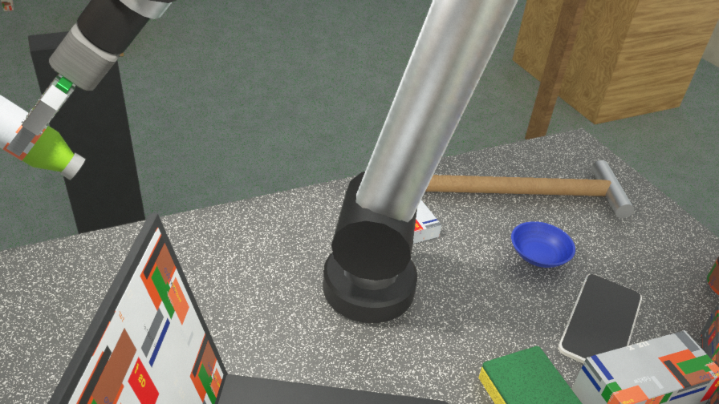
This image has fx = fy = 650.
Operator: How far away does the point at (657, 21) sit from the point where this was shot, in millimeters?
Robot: 2462
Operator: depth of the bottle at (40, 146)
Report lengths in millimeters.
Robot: 724
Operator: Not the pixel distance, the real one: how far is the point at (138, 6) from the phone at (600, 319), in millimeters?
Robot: 627
